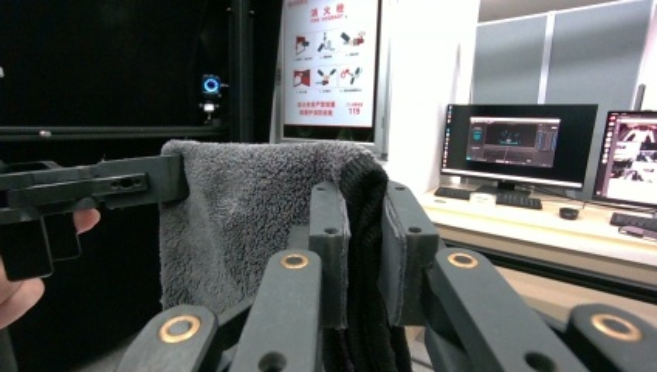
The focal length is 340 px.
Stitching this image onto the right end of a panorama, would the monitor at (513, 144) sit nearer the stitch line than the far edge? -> no
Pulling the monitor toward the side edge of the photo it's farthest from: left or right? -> left
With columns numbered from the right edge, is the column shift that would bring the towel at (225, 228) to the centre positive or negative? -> negative
